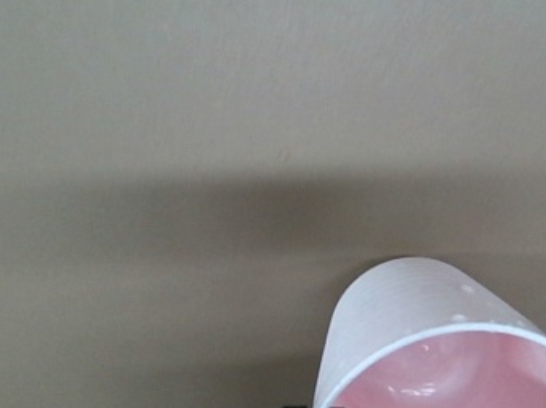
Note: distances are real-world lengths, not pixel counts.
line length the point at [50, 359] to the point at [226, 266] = 0.077m
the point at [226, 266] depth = 0.232m
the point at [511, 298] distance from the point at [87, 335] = 0.160m
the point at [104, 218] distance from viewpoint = 0.232m
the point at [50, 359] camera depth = 0.245m
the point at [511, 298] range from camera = 0.225m
